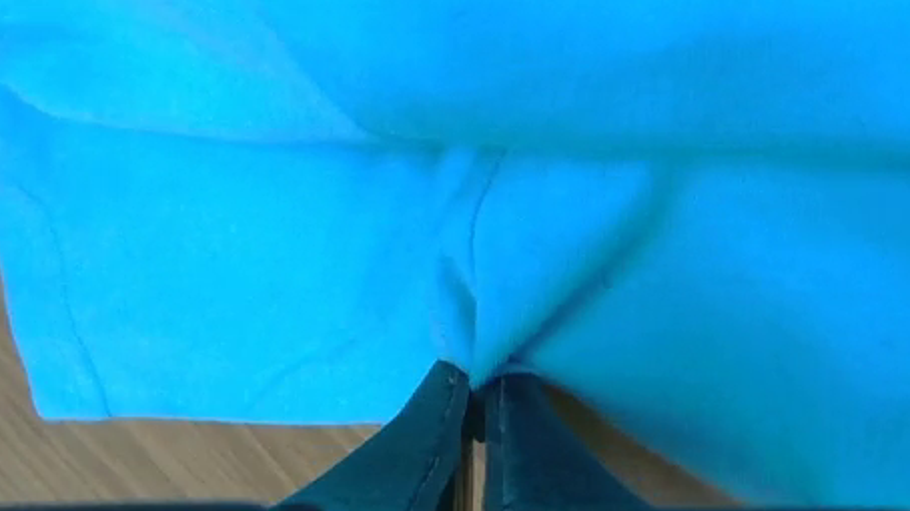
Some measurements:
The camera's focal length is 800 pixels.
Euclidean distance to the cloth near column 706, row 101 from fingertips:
3 in.
